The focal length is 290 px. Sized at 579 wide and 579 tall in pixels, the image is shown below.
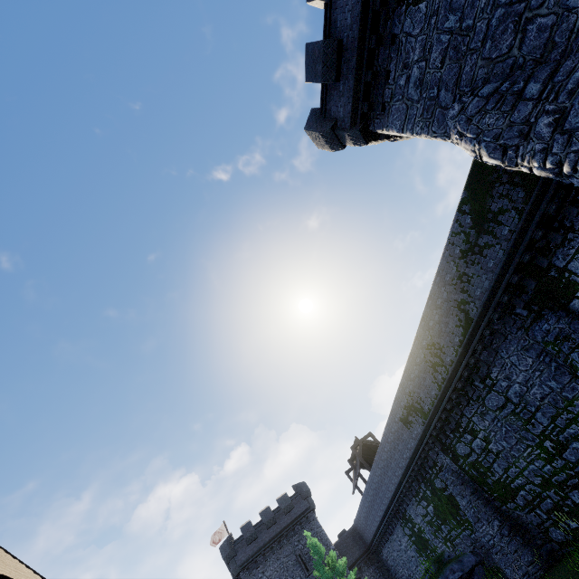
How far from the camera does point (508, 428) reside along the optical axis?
14.7 metres

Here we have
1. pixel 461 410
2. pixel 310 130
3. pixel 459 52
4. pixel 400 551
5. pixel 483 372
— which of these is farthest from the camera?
pixel 400 551

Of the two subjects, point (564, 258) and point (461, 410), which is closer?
point (564, 258)

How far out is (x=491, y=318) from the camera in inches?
531

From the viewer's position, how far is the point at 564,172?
7.52 metres

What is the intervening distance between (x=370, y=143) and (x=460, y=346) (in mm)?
11366

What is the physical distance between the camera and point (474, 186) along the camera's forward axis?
39.1 ft

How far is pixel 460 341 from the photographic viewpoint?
14859mm

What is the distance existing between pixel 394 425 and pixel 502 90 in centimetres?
2118

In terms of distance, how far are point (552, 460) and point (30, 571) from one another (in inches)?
892

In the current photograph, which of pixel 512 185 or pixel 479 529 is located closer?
pixel 512 185

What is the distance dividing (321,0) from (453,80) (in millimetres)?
6298

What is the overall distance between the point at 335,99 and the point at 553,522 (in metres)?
22.8

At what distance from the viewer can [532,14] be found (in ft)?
23.5

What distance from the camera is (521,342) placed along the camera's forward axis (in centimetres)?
1286

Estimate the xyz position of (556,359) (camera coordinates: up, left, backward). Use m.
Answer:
(-2.89, -11.02, -11.94)

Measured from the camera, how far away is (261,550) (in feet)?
106

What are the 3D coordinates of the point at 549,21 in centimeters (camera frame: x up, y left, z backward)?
(645, -625, -696)

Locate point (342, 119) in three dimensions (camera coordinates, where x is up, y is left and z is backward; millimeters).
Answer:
(7343, -2291, -12531)

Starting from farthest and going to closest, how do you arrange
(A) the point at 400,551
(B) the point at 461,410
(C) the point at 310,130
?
(A) the point at 400,551 → (B) the point at 461,410 → (C) the point at 310,130

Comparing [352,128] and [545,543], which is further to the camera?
[545,543]

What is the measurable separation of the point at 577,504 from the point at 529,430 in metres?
3.49

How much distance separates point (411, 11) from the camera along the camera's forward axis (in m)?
9.36
